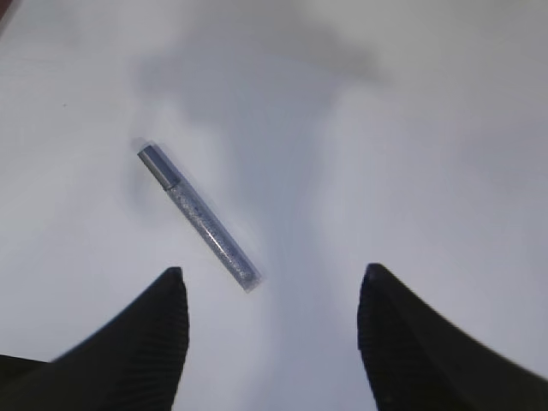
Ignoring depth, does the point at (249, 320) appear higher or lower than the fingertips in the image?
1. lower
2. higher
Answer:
1
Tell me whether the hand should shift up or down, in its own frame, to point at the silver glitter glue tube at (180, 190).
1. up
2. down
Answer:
2
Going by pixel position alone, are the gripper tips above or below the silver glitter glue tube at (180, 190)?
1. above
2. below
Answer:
2
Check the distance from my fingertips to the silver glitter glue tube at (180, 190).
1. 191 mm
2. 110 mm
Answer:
1
